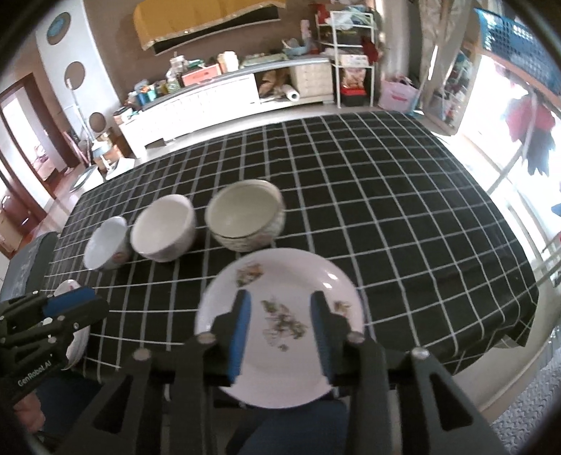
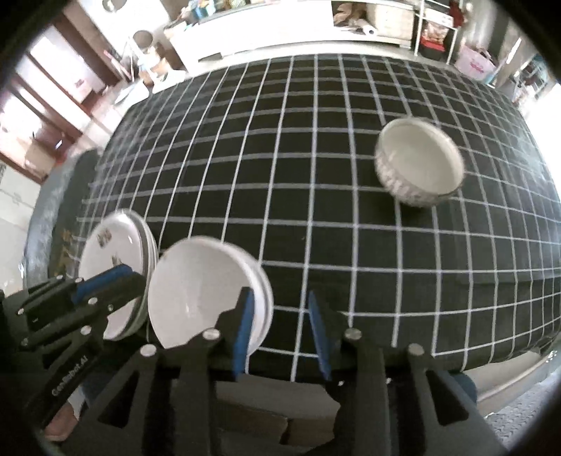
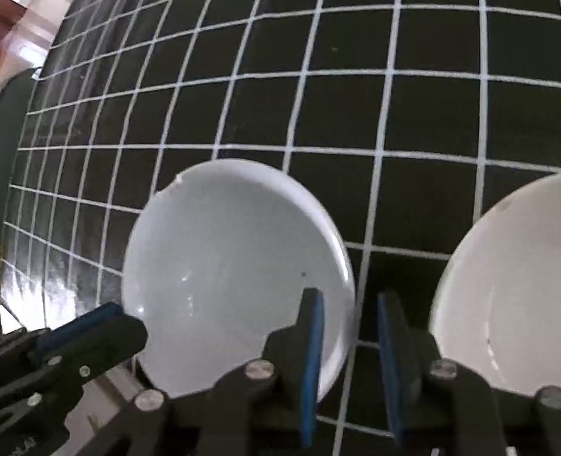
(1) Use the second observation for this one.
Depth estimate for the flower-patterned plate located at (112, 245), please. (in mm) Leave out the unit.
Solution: 265
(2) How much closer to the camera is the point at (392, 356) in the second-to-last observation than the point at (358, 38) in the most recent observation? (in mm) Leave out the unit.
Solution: 117
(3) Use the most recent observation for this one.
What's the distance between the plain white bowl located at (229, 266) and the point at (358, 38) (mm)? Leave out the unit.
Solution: 144
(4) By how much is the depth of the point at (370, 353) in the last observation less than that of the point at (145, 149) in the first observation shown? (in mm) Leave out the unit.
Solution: 1420
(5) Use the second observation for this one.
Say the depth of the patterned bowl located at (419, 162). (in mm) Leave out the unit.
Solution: 187
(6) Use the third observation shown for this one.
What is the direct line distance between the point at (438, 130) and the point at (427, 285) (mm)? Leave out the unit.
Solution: 75
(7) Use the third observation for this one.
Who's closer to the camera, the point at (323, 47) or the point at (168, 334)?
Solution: point at (168, 334)
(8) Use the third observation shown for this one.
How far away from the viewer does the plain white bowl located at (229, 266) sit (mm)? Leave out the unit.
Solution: 161
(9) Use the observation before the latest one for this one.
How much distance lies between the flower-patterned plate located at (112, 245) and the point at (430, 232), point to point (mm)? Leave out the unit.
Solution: 445
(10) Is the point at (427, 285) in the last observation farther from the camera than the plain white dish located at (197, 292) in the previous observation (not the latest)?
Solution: No
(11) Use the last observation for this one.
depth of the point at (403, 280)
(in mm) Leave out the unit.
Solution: 163
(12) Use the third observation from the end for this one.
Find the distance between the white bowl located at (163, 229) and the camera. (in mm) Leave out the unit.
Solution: 322
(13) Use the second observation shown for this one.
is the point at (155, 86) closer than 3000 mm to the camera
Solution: Yes
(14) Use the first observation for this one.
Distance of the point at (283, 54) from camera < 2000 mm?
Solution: Yes
